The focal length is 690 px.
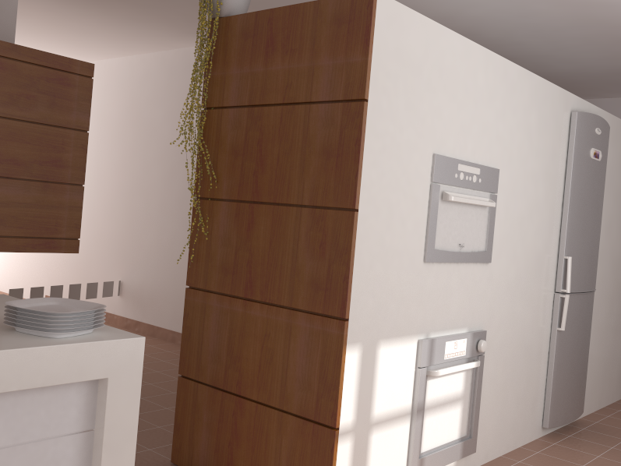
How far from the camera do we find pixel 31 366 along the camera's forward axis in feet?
5.33

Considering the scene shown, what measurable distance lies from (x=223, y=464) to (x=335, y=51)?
5.71 feet

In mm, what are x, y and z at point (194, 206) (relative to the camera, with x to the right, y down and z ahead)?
(-508, -114, 3004)

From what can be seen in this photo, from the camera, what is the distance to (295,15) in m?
2.73

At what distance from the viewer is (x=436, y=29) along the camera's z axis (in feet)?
9.30

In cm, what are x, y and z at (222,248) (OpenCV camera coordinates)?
(-38, 7, 295)

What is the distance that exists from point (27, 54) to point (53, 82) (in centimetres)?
22

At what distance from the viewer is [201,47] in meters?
3.00

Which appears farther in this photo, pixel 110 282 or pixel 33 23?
pixel 110 282

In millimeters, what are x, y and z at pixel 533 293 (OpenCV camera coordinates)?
(1217, 329, 3825)

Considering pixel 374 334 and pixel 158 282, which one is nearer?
pixel 374 334

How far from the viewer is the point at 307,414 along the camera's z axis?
8.59ft

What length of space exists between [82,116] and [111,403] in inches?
113

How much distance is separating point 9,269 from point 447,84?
6241 mm

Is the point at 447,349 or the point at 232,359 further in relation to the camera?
the point at 447,349

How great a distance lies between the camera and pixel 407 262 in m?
2.81

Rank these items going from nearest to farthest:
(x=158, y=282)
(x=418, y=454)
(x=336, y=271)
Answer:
(x=336, y=271), (x=418, y=454), (x=158, y=282)

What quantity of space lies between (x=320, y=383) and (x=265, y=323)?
1.15ft

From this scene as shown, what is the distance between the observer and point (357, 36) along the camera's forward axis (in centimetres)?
253

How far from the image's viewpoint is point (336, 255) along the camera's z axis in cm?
256

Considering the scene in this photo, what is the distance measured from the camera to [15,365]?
159 centimetres

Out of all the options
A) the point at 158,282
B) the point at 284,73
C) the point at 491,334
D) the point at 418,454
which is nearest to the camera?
the point at 284,73

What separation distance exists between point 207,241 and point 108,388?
1.27m
